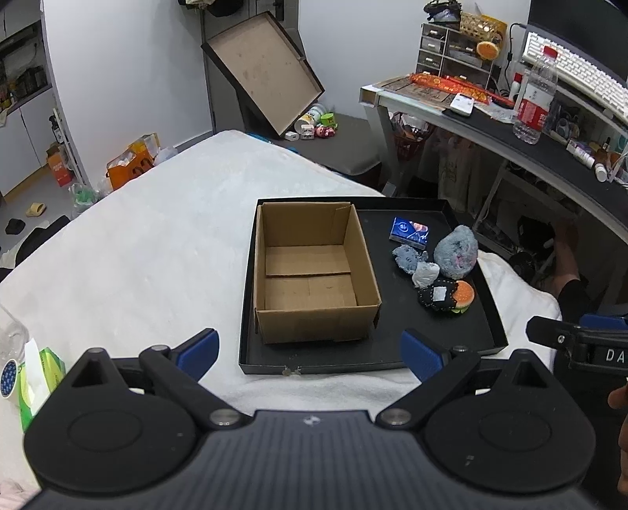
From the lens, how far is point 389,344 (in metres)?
0.411

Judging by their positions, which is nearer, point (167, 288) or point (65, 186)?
point (167, 288)

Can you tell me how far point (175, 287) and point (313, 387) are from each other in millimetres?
286

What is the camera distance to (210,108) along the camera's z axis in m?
1.654

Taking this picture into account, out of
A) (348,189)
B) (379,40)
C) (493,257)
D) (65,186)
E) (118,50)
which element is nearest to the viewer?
(493,257)

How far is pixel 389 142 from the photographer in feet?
2.332

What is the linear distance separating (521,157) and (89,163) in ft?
5.963

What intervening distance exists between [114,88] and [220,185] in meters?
1.182

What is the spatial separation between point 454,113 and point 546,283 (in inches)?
25.22

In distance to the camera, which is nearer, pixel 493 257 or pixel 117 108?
pixel 493 257

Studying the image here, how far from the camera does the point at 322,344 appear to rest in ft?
1.335

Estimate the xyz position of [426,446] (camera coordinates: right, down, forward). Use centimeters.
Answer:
(2.4, 3.8, 4.8)

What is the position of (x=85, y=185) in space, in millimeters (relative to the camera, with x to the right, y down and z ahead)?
(-1230, -420, 1207)

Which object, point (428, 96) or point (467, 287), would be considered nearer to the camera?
point (467, 287)

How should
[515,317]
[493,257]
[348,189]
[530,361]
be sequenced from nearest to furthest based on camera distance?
[530,361] → [515,317] → [493,257] → [348,189]

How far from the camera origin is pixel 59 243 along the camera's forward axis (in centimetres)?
54.1

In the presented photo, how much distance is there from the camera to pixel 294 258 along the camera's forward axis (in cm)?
50.3

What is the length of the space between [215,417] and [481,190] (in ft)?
3.110

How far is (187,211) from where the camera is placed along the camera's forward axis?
60.8 cm

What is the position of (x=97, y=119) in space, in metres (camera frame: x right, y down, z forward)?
(-1.132, -0.758, 1.103)

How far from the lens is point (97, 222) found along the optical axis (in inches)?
23.12

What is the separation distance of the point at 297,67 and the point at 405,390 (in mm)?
1092

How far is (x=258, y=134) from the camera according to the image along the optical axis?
0.897 m
